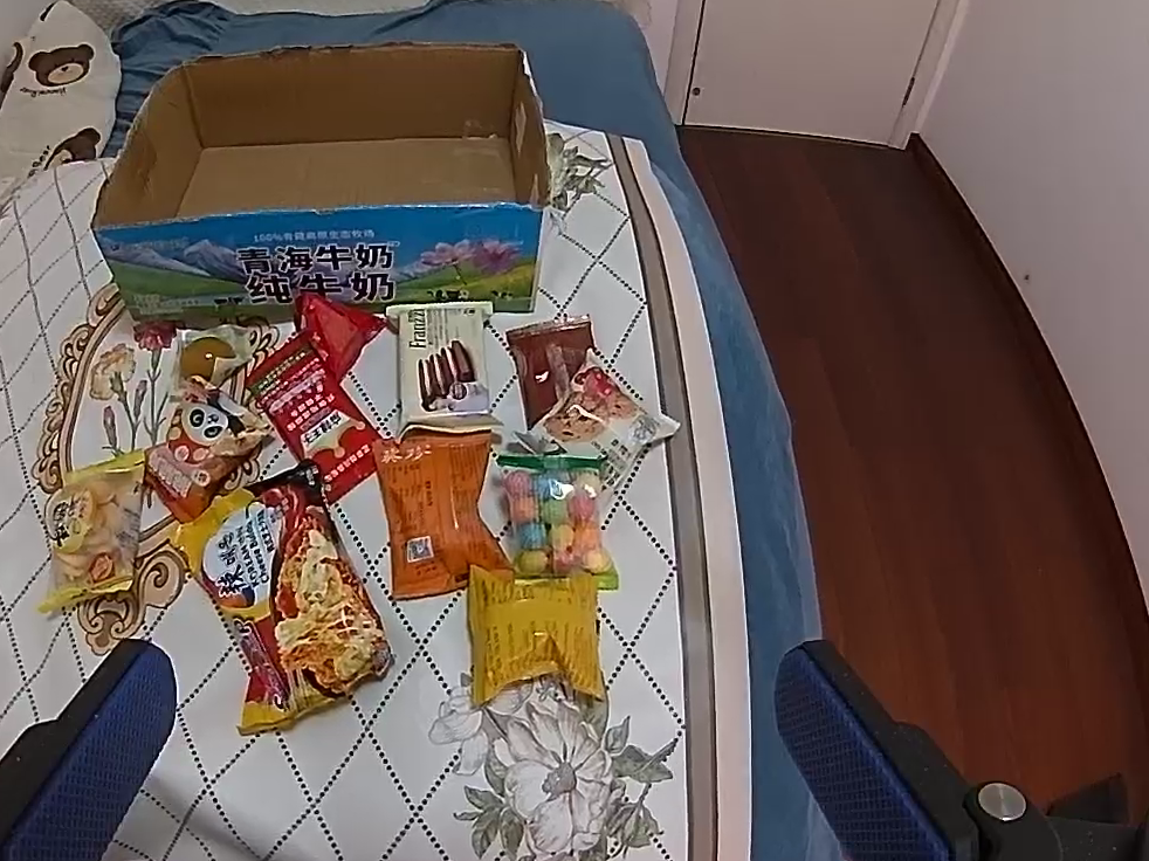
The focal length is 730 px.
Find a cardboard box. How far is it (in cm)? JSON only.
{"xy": [359, 173], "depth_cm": 64.7}
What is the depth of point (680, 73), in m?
1.876
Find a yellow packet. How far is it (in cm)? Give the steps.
Location: (528, 627)
Edges: (470, 635), (597, 629)
Span in pixels = sqrt((597 - 470)^2 + (635 - 629)^2) = 127 px
Actual span ≈ 7.4 cm
Distance = focal length * actual span / span in pixels = 730 * 7.4 / 127 = 42.5 cm
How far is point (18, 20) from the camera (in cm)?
129.8
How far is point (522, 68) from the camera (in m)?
0.598
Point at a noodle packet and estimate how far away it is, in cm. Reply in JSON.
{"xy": [431, 474], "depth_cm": 47.4}
